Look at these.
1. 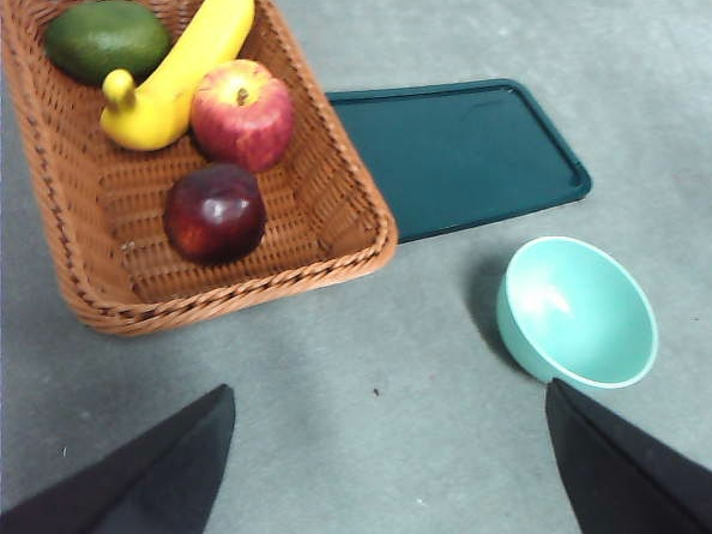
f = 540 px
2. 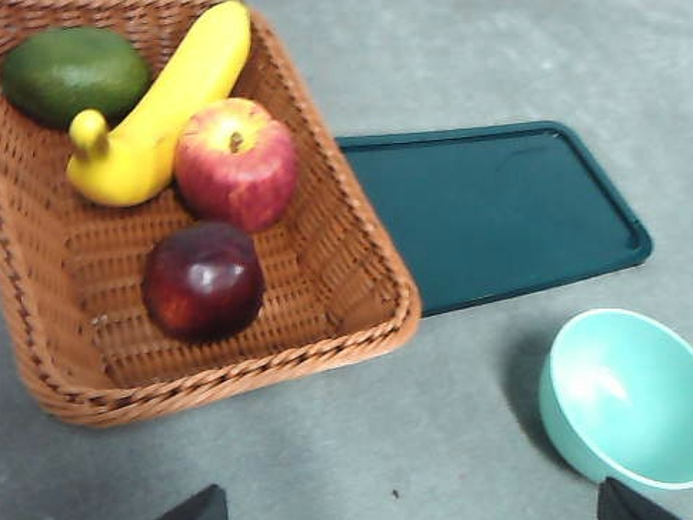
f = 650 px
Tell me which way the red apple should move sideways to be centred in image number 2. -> right
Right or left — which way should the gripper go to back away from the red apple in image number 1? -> right
